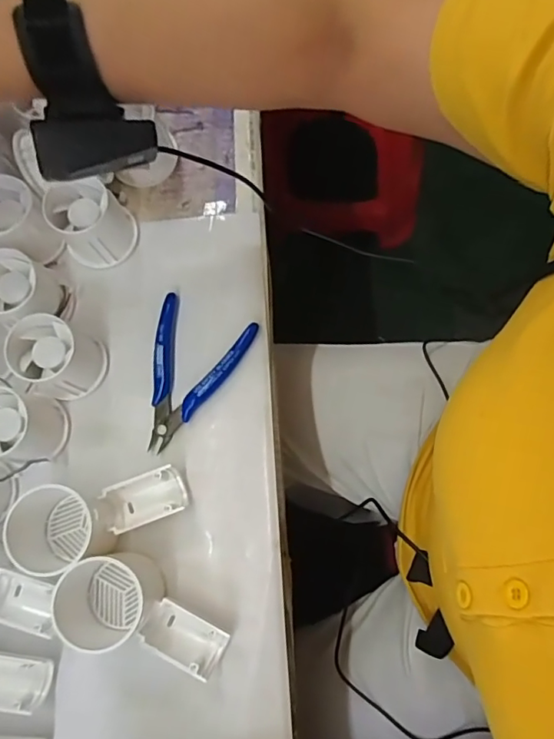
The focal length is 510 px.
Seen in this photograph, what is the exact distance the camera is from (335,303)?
111.0cm

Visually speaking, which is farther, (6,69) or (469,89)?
(6,69)

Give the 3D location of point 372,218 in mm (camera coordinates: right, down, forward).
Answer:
(210, -321, 1137)

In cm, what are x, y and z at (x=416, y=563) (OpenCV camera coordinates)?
(10.9, 15.3, 38.3)

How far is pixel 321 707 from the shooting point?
1.803 ft

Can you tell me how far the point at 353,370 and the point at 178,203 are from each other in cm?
22.6

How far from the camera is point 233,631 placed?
363 millimetres

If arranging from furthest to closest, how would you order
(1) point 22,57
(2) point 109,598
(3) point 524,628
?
(2) point 109,598 → (1) point 22,57 → (3) point 524,628

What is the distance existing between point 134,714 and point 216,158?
0.448m

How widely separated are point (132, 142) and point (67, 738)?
41.0 cm

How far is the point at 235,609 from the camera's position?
0.370 meters

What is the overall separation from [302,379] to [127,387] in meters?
0.203

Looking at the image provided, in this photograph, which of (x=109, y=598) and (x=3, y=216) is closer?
(x=109, y=598)

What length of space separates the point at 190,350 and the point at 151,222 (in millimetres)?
123

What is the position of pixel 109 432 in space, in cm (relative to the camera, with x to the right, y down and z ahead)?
(-13.0, 5.1, 41.0)

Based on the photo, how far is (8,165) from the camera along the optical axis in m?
0.445

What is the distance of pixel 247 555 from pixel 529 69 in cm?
33.7

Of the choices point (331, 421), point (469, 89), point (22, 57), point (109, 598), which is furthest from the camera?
point (331, 421)

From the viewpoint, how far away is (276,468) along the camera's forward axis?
1.322ft

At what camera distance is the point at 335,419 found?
1.718 ft

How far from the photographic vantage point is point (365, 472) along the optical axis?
52.4 centimetres

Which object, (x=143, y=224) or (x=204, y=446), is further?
(x=143, y=224)

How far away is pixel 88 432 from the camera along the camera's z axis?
0.414m
